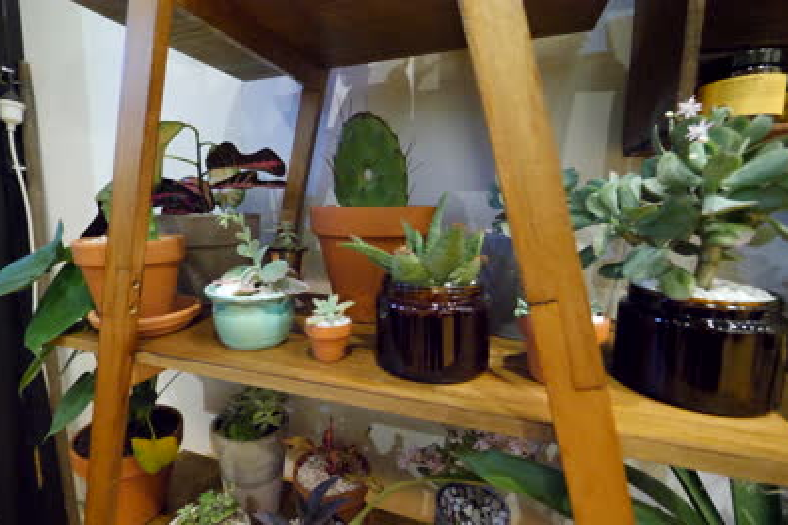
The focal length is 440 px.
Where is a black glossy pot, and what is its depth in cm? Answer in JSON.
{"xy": [701, 352], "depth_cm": 31.2}
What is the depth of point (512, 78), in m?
0.285
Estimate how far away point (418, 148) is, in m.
0.627
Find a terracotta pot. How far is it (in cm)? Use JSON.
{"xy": [357, 263], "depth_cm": 48.8}
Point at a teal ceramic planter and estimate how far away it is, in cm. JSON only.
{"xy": [251, 319], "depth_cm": 43.5}
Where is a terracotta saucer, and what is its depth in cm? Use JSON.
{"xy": [164, 321], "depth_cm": 47.0}
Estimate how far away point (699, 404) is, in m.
0.320
